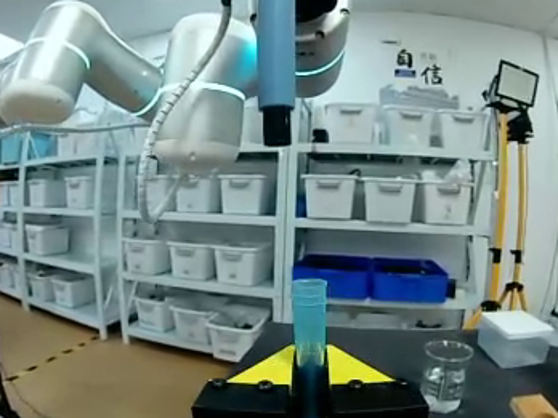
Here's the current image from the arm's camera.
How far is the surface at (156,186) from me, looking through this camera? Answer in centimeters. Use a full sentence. From where the picture was taken, the surface at (156,186) is about 215.6 centimeters away.
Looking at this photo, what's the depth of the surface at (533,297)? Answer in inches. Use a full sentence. From the viewpoint of this photo, the surface at (533,297) is 76.2 inches away.
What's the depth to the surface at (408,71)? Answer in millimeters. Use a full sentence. The depth of the surface at (408,71) is 2239 millimeters.
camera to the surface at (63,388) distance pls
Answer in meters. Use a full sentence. The estimated depth of the surface at (63,388) from the camera is 1.414 meters.
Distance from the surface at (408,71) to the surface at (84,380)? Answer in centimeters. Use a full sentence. A string stretched from the surface at (84,380) to the surface at (408,71) would measure 299.0 centimeters.
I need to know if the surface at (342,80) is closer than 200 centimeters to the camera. no
